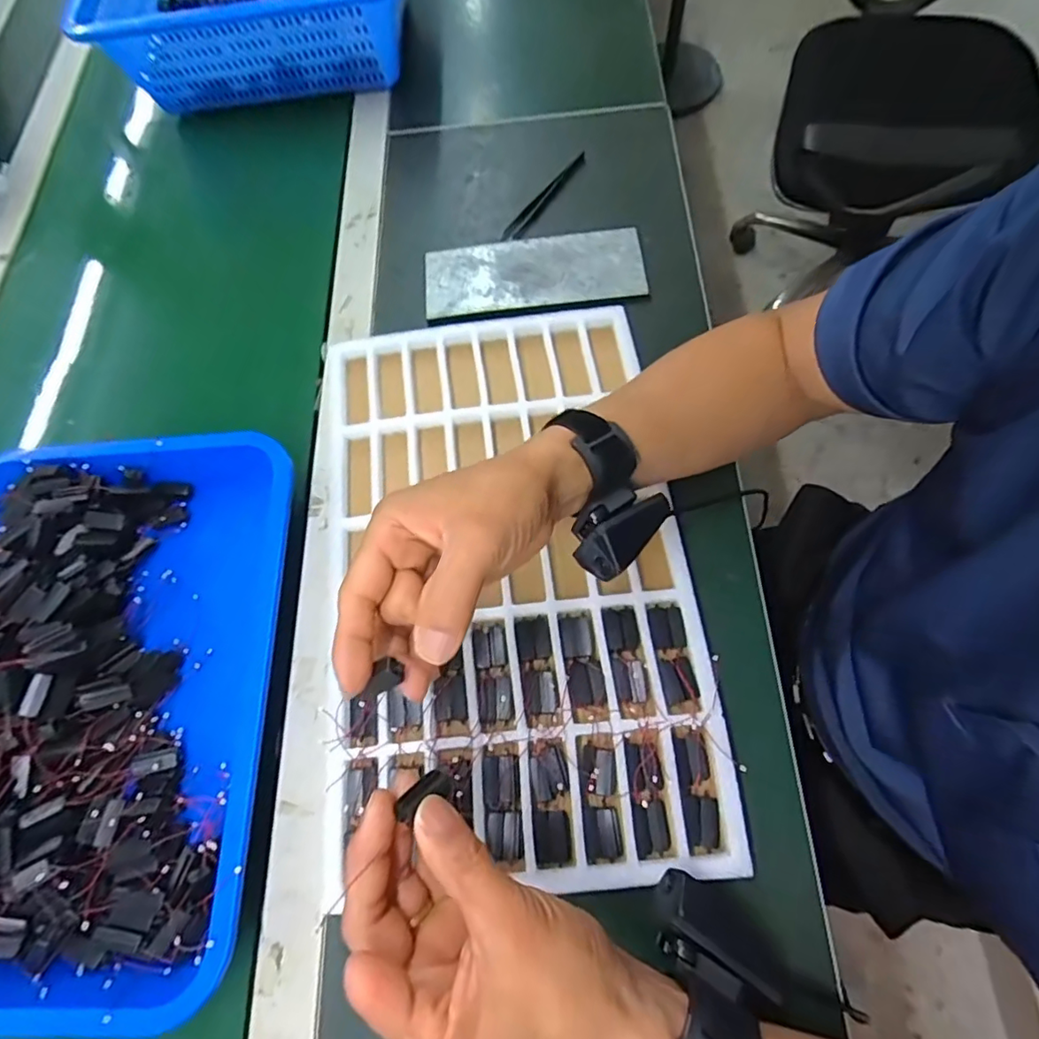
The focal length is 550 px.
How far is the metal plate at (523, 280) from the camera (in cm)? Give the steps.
Edge pixels: (425, 287), (644, 262)
Physical span ≈ 20.2 cm
Span in pixels = √((644 − 425)² + (287 − 262)²) = 220 px
Depth = focal length × physical span ÷ span in pixels = 550 × 20.2 ÷ 220 = 50.5 cm
